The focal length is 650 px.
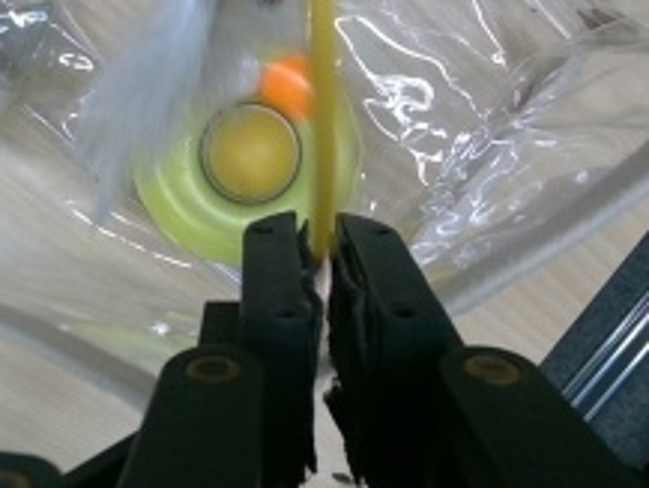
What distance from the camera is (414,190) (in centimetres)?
31.5

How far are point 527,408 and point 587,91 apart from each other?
0.970 ft

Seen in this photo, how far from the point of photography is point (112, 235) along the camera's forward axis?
281 mm

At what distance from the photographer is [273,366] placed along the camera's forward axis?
0.266 feet

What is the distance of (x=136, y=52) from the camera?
26.4 cm

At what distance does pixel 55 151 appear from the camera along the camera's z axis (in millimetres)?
267

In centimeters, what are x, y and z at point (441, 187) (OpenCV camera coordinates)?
(5.5, -2.7, 31.7)

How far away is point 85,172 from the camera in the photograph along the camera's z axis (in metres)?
0.272

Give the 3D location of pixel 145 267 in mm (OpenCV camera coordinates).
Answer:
(-82, 11, 289)

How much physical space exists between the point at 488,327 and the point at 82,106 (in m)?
0.226

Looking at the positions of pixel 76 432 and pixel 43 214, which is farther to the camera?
pixel 76 432

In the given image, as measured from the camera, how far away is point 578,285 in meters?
0.353

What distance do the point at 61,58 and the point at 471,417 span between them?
249 mm

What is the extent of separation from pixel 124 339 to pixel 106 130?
0.096 metres

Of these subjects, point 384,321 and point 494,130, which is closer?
point 384,321

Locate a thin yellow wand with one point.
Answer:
(315,49)

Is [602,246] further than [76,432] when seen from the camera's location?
Yes

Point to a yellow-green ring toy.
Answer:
(246,175)

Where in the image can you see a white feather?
(157,61)

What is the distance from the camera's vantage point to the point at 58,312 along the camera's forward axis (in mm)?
282
